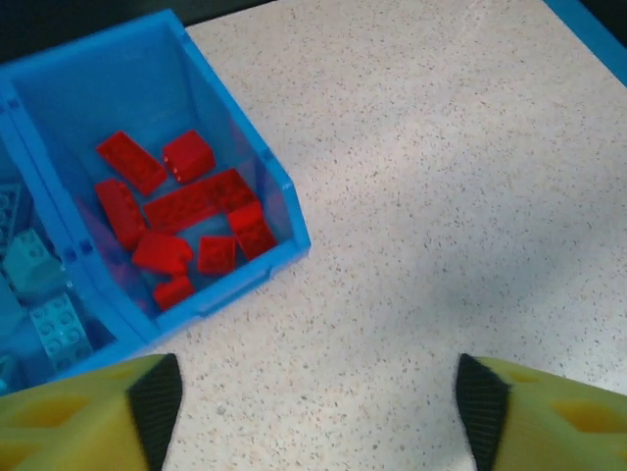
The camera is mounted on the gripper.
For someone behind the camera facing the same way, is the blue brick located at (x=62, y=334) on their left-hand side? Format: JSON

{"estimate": "yes"}

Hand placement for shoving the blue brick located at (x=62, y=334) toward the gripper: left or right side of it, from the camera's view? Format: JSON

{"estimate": "left"}

